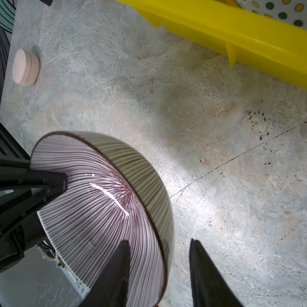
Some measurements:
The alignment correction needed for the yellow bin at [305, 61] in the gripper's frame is 0.072 metres to the right and 0.086 metres up.
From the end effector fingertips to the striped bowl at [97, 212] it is 0.079 metres.
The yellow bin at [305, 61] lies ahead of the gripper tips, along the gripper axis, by 0.031 metres.
